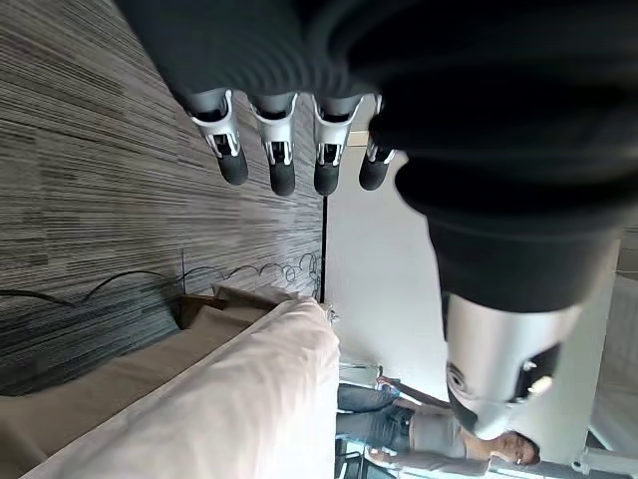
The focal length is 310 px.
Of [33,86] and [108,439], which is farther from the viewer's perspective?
[33,86]

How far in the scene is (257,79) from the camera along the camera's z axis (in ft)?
0.271

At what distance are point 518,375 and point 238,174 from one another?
0.157 metres

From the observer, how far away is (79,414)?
38.9 cm

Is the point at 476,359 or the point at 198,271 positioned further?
the point at 198,271

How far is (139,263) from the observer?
90.1 cm

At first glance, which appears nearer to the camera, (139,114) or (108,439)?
(108,439)

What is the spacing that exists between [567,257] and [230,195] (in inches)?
54.51

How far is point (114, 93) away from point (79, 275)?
0.473 meters

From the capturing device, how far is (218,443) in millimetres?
368

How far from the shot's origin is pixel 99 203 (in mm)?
779

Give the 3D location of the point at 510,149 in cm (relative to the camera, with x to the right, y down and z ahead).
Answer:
(3.7, -2.2, 6.3)

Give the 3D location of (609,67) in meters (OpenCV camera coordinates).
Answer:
(0.047, -0.032, 0.051)

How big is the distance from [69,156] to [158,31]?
85.2cm

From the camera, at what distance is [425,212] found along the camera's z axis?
0.089m

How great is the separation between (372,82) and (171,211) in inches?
42.58

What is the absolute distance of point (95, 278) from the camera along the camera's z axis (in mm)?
775

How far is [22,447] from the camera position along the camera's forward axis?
1.060ft

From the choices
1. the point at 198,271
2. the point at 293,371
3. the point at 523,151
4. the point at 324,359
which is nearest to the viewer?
the point at 523,151

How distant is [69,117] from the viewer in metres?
0.704

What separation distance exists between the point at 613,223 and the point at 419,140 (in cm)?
4.6

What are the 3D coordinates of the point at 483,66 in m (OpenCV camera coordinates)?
(0.029, -0.035, 0.057)

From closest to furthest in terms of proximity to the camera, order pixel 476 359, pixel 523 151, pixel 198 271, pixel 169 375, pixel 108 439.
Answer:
pixel 523 151, pixel 476 359, pixel 108 439, pixel 169 375, pixel 198 271
